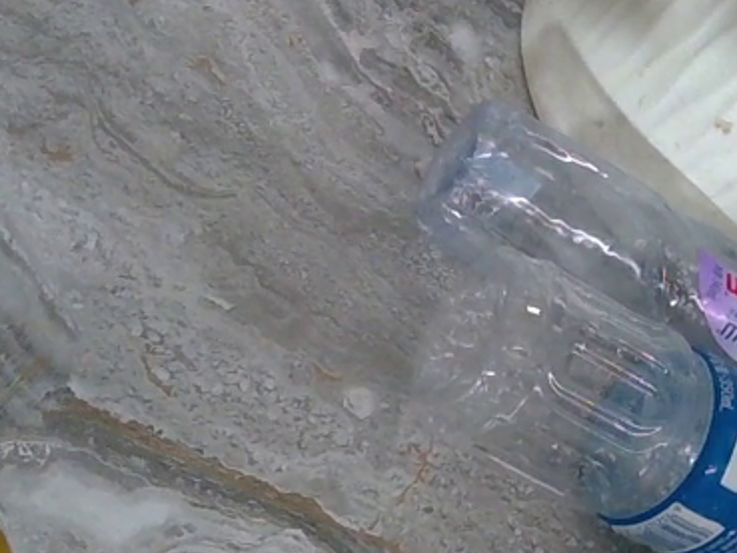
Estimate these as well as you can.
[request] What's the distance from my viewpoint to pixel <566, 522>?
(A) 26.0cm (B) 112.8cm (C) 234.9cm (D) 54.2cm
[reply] A
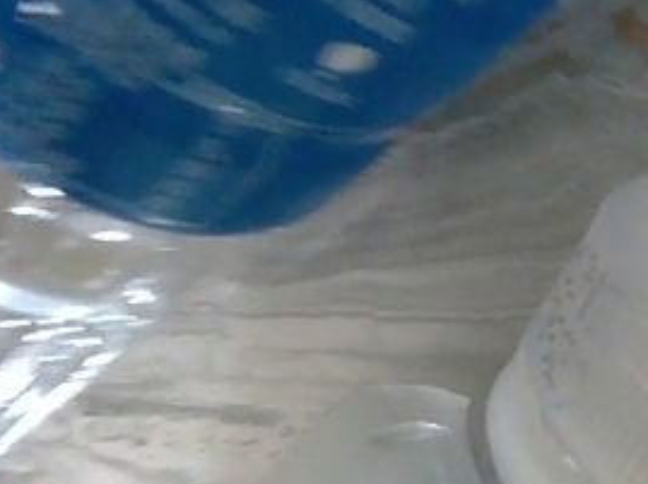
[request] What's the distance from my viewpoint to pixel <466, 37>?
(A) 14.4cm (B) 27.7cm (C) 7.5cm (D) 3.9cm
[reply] C
